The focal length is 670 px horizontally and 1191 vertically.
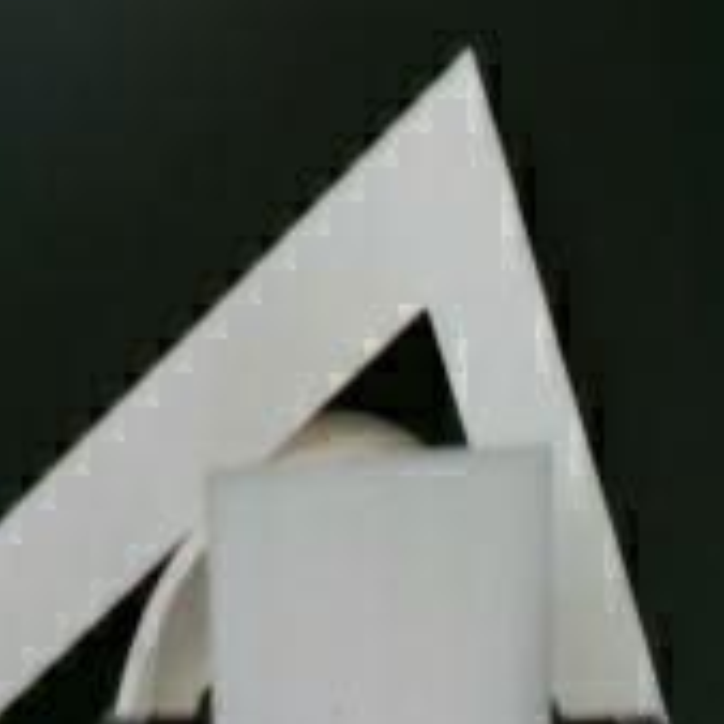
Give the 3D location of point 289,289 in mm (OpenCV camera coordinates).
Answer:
(-14, -8, 134)

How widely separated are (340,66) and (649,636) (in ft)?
0.35

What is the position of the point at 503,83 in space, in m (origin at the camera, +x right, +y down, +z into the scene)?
(0.032, -0.036, 0.157)

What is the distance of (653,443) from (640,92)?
0.05 m

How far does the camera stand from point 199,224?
16.3cm

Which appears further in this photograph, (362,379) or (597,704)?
(362,379)

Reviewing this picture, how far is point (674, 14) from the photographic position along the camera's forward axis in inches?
6.09

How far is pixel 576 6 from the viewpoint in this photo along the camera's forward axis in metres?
0.15

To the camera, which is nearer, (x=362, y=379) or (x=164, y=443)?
(x=164, y=443)

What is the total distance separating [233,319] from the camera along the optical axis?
0.442ft

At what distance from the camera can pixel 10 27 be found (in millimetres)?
161

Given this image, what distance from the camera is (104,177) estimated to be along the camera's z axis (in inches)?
6.42

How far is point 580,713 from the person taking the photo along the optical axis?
140mm

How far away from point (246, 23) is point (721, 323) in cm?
11.7

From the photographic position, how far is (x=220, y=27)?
15.9 centimetres

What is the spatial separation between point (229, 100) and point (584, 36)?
0.08 meters

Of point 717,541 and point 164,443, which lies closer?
point 164,443

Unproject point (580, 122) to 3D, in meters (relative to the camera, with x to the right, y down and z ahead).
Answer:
(0.050, -0.031, 0.157)

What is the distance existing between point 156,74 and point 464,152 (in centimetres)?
7.6

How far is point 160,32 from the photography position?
0.16 meters
